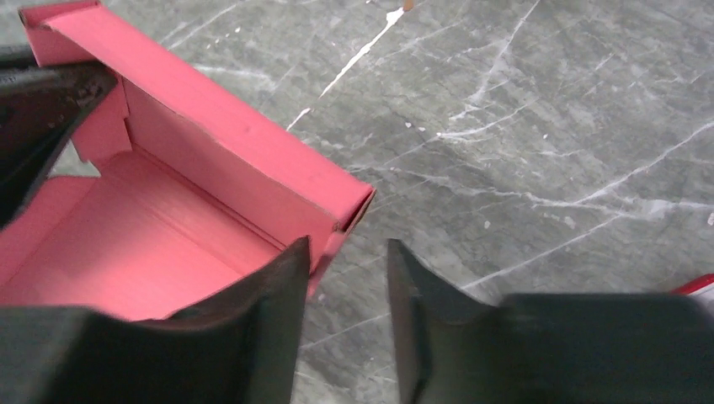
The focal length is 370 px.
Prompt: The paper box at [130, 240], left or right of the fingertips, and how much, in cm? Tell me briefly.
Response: It's 10.9 centimeters to the left.

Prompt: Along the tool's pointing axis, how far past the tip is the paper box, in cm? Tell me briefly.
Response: Around 1.8 centimeters forward.

